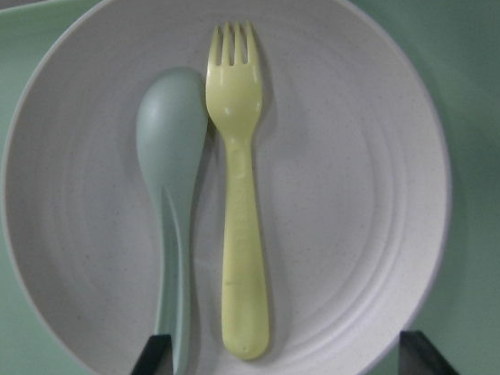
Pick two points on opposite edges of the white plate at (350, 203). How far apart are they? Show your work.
Actual size ≈ 20.2 cm
Opposite edges: (4, 194), (449, 194)
Size in pixels = 449 − 4 = 445 px
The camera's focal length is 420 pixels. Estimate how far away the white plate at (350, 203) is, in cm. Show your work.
Distance = focal length × actual size / size in pixels = 420 × 20.2 / 445 = 19.1 cm
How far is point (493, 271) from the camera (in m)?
0.200
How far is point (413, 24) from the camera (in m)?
0.205
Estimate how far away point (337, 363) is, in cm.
18.6
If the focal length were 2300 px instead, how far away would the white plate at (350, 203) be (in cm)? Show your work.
Distance = focal length × actual size / size in pixels = 2300 × 20.2 / 445 = 104.4 cm
